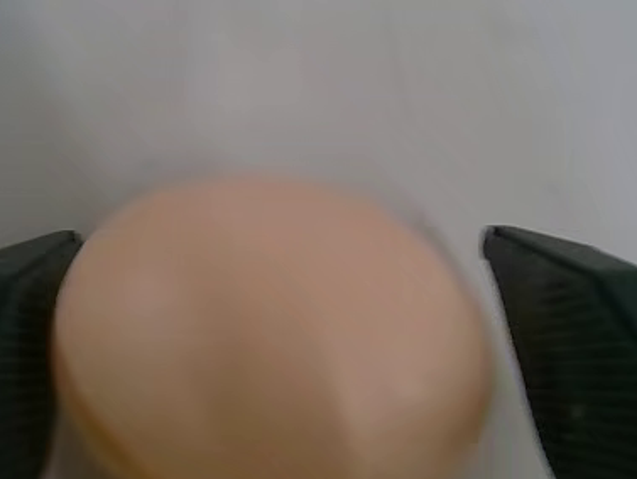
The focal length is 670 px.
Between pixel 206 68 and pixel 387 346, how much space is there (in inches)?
3.18

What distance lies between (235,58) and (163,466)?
93mm

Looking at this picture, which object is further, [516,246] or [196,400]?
[516,246]

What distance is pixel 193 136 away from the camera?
12.4cm

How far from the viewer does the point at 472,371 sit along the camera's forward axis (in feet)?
0.276

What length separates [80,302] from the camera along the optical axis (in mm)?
75

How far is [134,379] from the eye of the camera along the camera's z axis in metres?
0.070

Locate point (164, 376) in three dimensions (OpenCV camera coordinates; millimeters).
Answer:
(-16, 15, 71)

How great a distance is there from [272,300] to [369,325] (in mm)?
11

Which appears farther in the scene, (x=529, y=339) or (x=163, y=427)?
(x=529, y=339)

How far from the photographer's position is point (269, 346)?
73 mm

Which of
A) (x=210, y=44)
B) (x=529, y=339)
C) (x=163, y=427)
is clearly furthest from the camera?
(x=210, y=44)

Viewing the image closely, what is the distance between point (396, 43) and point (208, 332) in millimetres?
101

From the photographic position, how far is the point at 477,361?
86 millimetres

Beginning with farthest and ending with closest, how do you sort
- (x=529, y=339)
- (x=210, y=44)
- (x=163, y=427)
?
1. (x=210, y=44)
2. (x=529, y=339)
3. (x=163, y=427)

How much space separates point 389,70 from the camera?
5.78 inches

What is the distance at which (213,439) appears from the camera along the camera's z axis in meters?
0.069

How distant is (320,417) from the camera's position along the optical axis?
72 mm

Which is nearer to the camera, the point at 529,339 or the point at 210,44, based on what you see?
the point at 529,339

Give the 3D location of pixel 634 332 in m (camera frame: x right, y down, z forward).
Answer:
(0.031, 0.009, 0.070)

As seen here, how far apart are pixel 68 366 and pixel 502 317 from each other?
0.195 ft

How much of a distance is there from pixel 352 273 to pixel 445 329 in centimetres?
1.3

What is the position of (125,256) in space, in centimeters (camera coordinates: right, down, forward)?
(-2.3, 0.2, 7.7)
